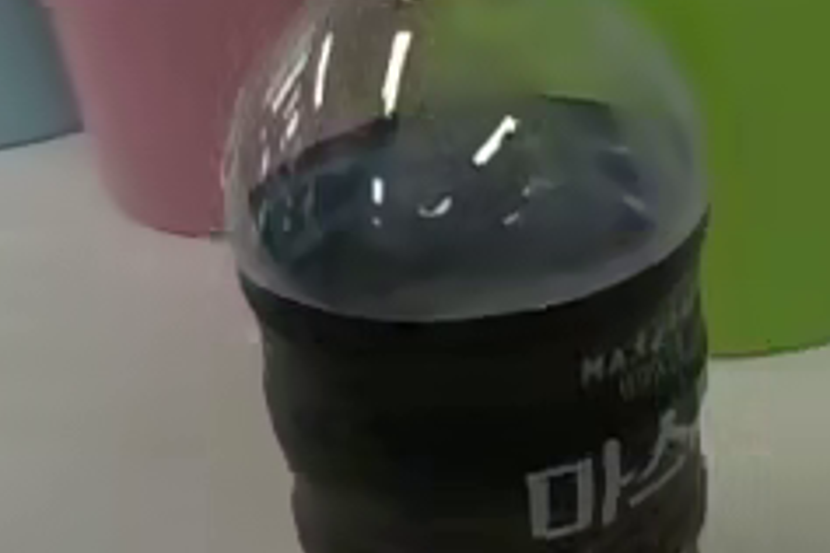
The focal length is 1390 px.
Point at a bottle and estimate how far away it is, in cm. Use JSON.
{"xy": [467, 239], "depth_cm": 17.5}
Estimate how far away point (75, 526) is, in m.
0.349
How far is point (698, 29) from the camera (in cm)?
31.1
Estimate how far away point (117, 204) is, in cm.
49.0
